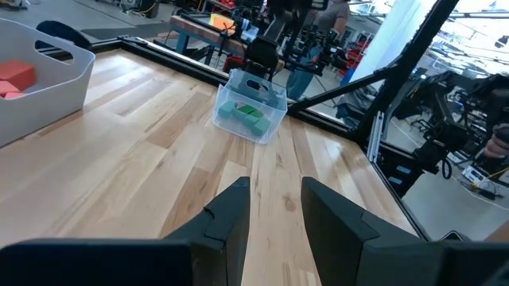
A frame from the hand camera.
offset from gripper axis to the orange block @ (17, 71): Left by 33.8 cm, then up by 3.2 cm
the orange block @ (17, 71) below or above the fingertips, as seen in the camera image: Above
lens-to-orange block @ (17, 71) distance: 34.9 cm
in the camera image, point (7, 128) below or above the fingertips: Above
